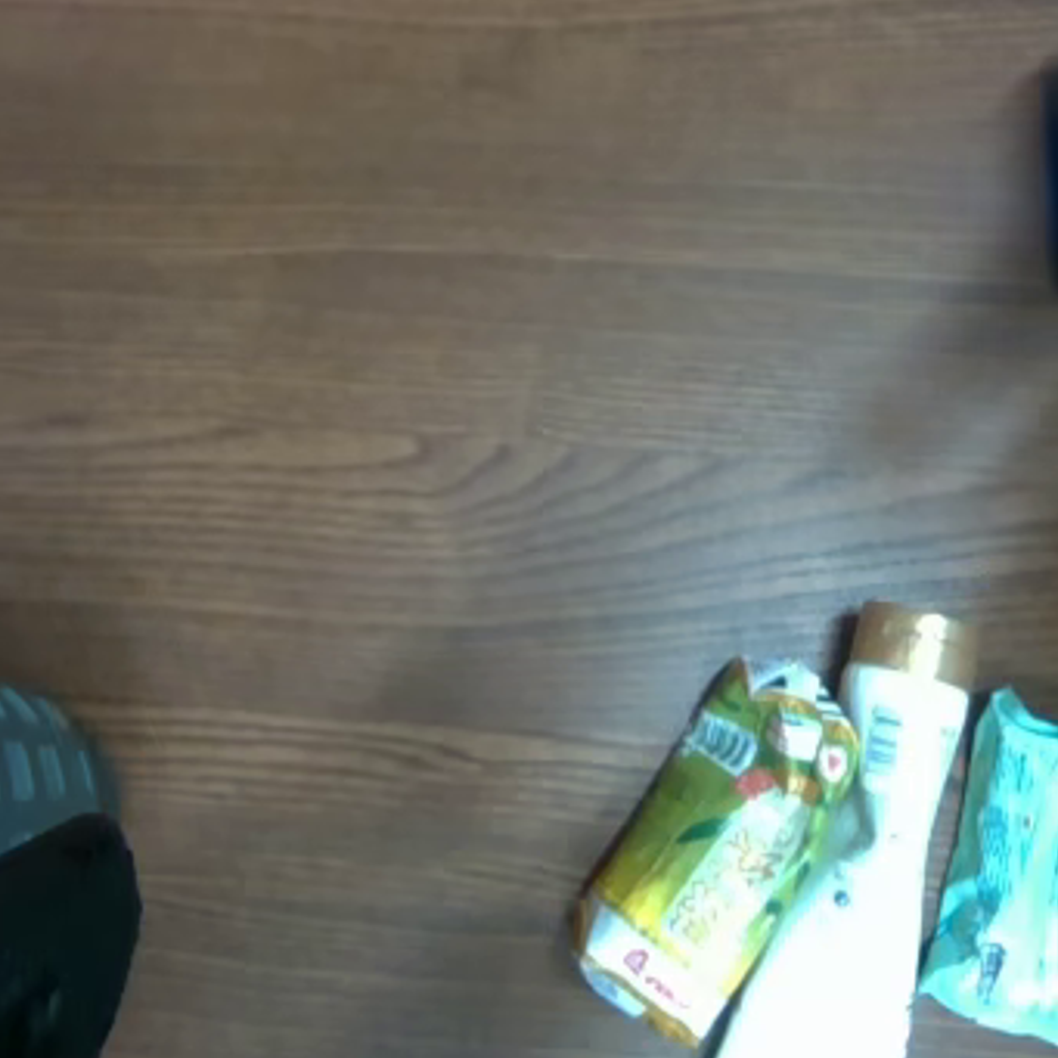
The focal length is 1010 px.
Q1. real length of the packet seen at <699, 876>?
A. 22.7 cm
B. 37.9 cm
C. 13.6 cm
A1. C. 13.6 cm

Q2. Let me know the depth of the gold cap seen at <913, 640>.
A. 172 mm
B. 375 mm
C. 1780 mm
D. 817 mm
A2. B. 375 mm

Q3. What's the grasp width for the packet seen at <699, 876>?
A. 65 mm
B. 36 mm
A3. A. 65 mm

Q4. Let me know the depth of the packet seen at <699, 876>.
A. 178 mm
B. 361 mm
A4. B. 361 mm

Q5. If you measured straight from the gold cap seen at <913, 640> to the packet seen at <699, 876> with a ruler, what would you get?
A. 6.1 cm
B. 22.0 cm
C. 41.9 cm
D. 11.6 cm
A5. D. 11.6 cm

